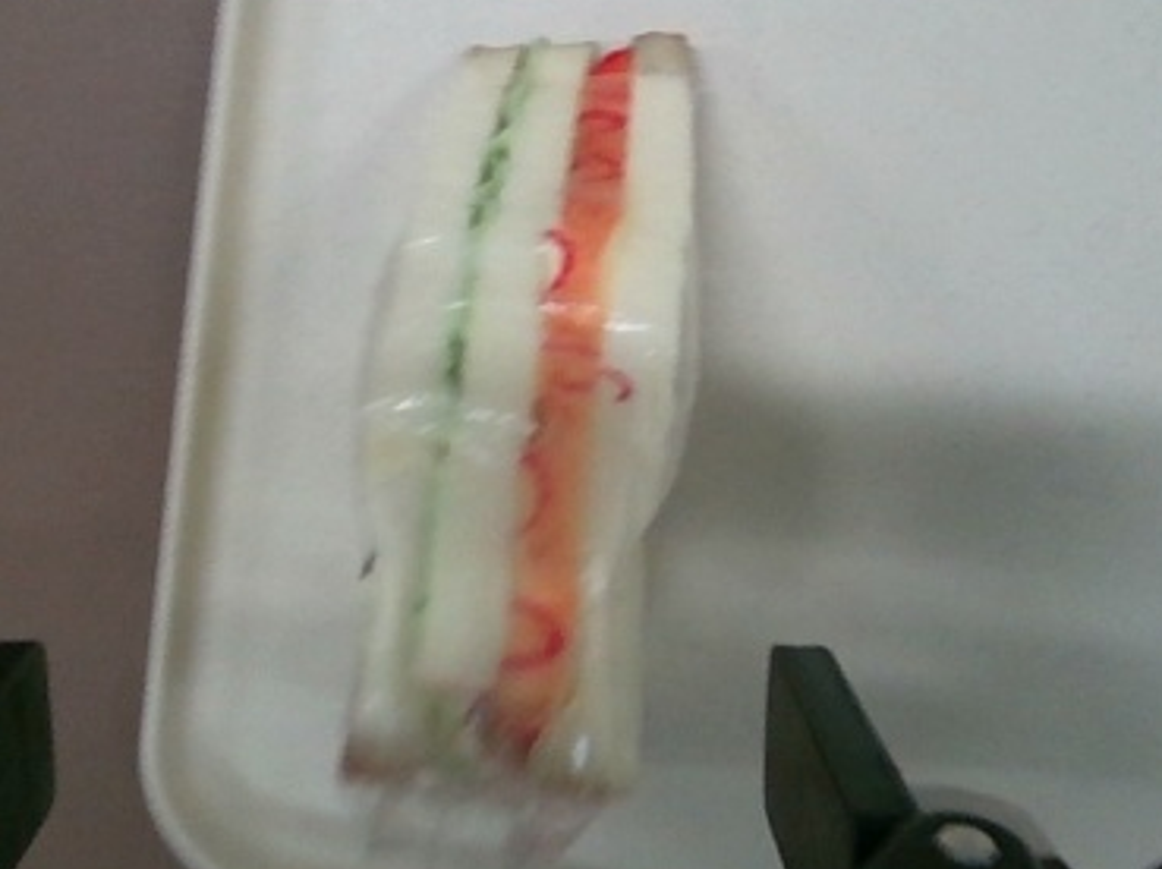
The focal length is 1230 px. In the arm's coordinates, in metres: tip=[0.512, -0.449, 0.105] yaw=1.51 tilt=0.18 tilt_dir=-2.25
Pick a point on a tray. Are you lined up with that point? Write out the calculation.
Tray: at (1106, 42)
Spot straight below the gripper: (435, 632)
Offset right in the picture ≈ 0.120 m
Offset up in the picture ≈ 0.091 m
Picture right, in the arm's axes = (cos(yaw), sin(yaw)) = (cos(1.51), sin(1.51)) = (0.061, 0.998)
Picture up, in the arm's axes = (-sin(yaw), cos(yaw)) = (-0.998, 0.061)
Move = offset right × picture right + offset up × picture up = 0.120 × (0.061, 0.998) + 0.091 × (-0.998, 0.061) = (-0.083, 0.125) m
New position = tip + move = (0.512, -0.449) + (-0.083, 0.125) = (0.429, -0.324) m
Length of the move = √((-0.083)² + 0.125²) = 0.150 m
Lined up (within 0.02 m)? 0.150 ≥ 0.02, so no
